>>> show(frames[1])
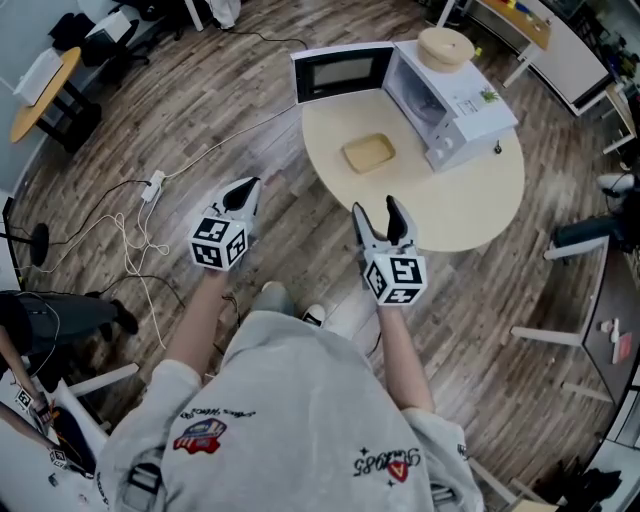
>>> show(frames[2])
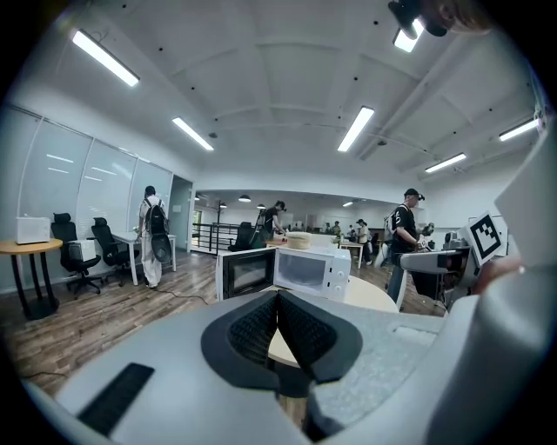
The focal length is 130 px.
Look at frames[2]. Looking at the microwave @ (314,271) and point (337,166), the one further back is point (337,166).
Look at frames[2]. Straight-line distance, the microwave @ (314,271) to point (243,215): 4.50 m.
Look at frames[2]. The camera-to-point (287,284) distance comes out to 0.75 m.
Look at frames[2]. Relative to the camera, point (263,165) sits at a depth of 3.79 m.
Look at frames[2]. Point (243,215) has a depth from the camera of 5.03 m.
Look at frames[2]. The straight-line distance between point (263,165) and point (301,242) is 3.61 m.
